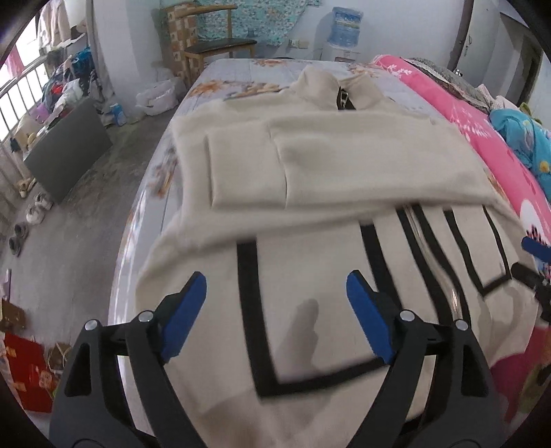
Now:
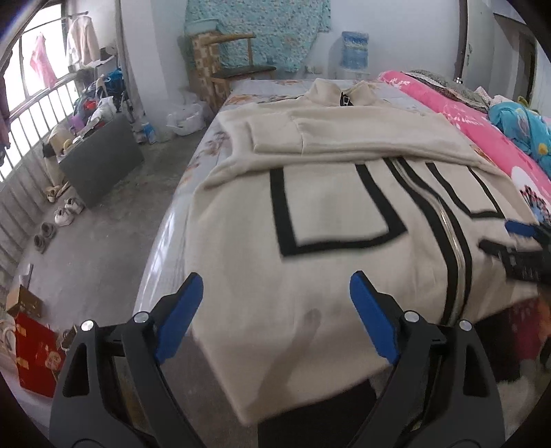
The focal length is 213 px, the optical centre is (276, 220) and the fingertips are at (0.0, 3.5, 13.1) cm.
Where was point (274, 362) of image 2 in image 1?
out of view
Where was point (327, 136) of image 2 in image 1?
[322, 174]
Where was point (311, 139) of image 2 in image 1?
[299, 179]
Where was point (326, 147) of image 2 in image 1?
[321, 198]
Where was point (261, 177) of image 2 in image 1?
[226, 255]
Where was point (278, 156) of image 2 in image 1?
[249, 215]
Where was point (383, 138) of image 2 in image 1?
[396, 175]
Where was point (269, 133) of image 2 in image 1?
[238, 166]
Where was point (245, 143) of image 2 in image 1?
[201, 189]
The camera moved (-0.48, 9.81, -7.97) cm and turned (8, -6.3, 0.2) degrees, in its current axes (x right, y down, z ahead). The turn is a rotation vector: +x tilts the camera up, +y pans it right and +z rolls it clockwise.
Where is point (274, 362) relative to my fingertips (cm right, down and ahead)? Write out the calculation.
Same point in image 1: out of view, so can't triangulate
Depth by eye ≈ 12.0 cm
Right of the camera ≈ -0.2 cm
Down from the camera ≈ 9.6 cm
From the fingertips = (right, down, depth) - fingertips = (-0.2, 9.6, 12.0) - (0.0, 3.5, 13.1) = (-0.2, 6.1, -1.1) cm
If I closed now, would that point be between the fingertips? no
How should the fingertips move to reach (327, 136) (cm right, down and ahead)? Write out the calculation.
Same point in image 1: (322, 174)
Lens distortion: too large to triangulate
Depth by eye ≈ 27.3 cm
Right of the camera ≈ 7.0 cm
Down from the camera ≈ -11.5 cm
From the fingertips = (right, down, depth) - fingertips = (7.0, -11.5, 27.3) - (0.0, 3.5, 13.1) = (7.0, -15.0, 14.2) cm
If I closed now, would that point be between the fingertips? no
